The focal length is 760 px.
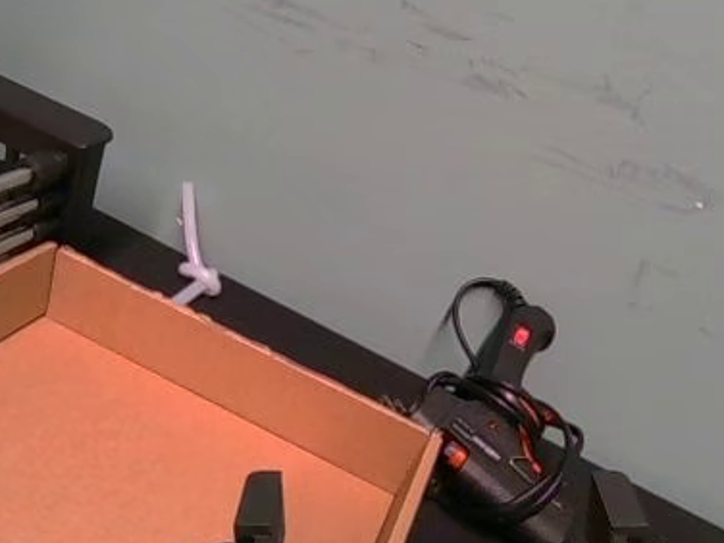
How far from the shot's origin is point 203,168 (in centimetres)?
45.4

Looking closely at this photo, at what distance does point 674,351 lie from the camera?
407 mm

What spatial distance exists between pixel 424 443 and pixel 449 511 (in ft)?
0.13

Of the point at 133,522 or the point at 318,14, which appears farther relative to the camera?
the point at 318,14

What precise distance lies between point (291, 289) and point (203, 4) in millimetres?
168

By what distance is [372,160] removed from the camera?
0.42 metres

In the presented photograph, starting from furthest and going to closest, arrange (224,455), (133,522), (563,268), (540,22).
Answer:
(563,268) → (540,22) → (224,455) → (133,522)

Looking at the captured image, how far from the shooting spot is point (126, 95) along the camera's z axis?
455mm

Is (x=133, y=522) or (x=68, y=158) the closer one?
(x=133, y=522)

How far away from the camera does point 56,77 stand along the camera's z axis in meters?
0.47

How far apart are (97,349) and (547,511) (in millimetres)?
226

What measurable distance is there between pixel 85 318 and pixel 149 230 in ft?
0.39

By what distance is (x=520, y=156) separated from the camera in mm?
394

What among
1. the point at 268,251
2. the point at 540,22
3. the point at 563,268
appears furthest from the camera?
the point at 268,251

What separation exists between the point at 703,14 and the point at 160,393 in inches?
12.31

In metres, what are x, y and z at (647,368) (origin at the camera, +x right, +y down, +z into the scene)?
(0.160, 0.054, 0.415)

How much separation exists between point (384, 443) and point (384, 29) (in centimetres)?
21.0

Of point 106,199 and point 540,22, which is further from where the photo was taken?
point 106,199

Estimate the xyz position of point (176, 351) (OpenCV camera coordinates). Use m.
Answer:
(-0.086, 0.037, 0.360)

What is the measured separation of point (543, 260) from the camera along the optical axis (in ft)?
1.34

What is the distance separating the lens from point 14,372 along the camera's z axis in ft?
1.12

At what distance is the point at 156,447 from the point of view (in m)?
0.33

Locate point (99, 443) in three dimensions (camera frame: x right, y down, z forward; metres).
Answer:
(-0.108, 0.071, 0.321)
